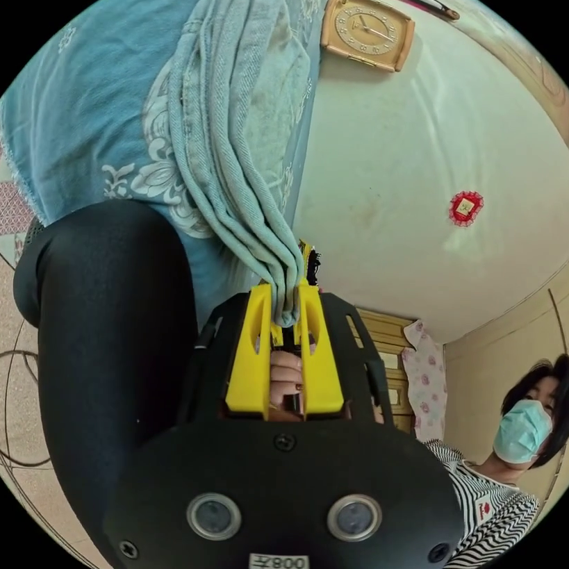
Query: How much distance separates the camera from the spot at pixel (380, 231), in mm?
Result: 1379 millimetres
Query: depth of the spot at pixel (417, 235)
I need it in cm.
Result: 128.9 centimetres
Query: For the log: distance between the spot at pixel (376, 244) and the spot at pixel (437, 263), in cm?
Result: 62.7 centimetres
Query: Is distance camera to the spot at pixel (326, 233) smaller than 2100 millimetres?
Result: Yes
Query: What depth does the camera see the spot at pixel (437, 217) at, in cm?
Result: 111.5 centimetres
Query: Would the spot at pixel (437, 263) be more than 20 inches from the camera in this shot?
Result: Yes
